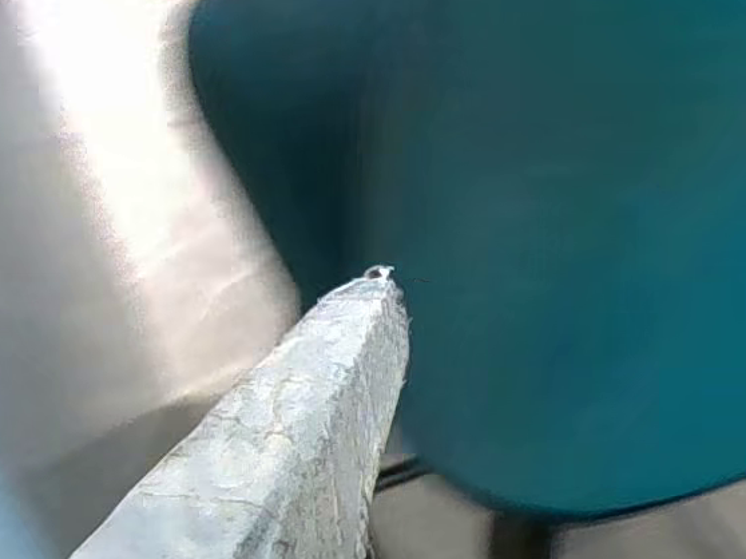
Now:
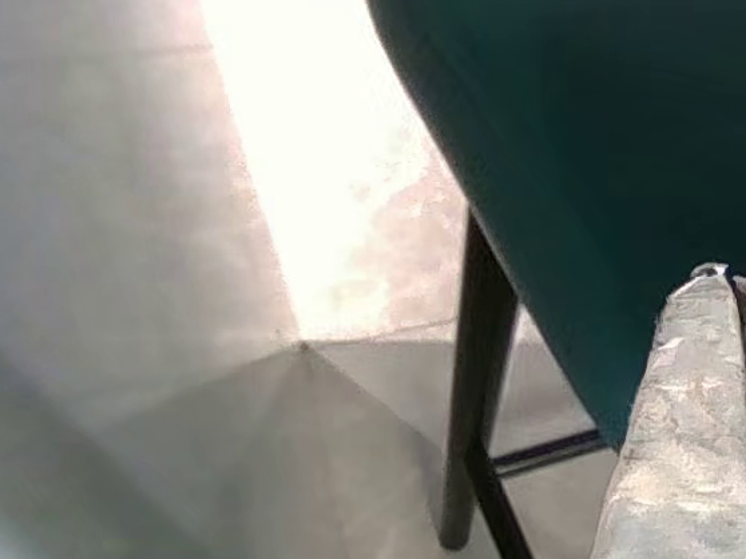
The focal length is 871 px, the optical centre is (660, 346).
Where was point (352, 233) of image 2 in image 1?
[223, 298]
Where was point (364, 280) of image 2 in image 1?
[236, 339]
